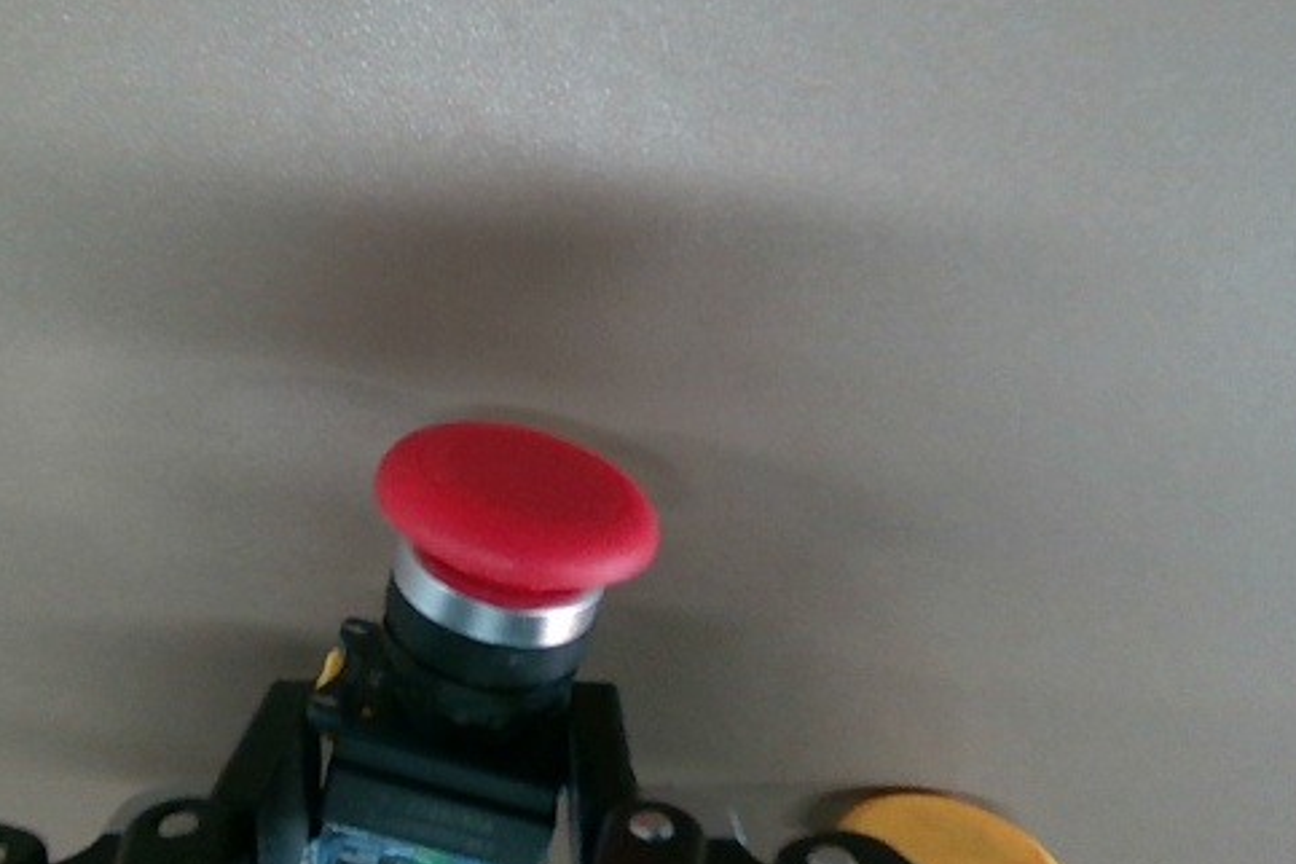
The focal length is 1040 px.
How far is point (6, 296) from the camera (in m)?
0.176
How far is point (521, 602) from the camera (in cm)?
13.6
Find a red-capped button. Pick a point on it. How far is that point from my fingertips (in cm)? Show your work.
Where the fingertips would meet: pixel (448, 747), depth ≈ 16.4 cm
Red-capped button: pixel (513, 513), depth ≈ 13.9 cm
Ahead = object depth - fingertip depth = 13.9 - 16.4 = -2.5 cm
Right of the fingertips ≈ 1.0 cm
Down from the fingertips ≈ -4.0 cm
Total distance = sqrt(ahead^2 + right^2 + down^2) = sqrt((-2.5)^2 + 1.0^2 + (-4.0)^2) = 4.8 cm
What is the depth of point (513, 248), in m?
0.173
